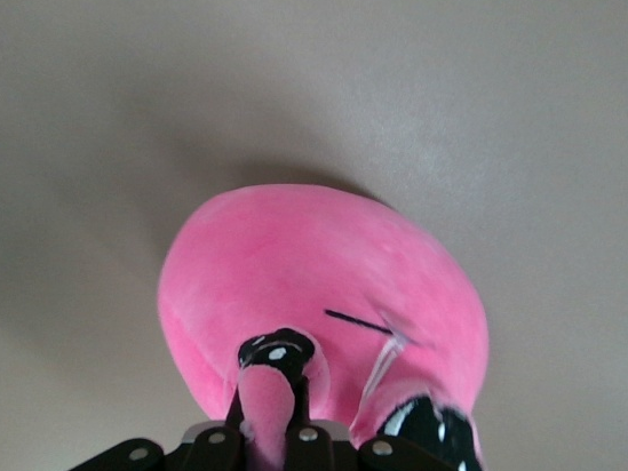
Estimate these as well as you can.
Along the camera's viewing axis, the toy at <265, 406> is 12.6 cm out.
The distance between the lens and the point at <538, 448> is 34.7 cm.
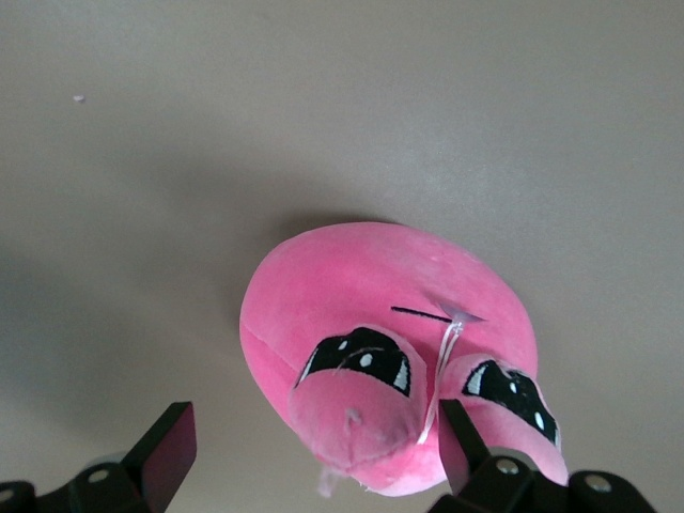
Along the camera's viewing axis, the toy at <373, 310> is 19.5 cm out.
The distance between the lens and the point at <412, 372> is 16.2 cm.
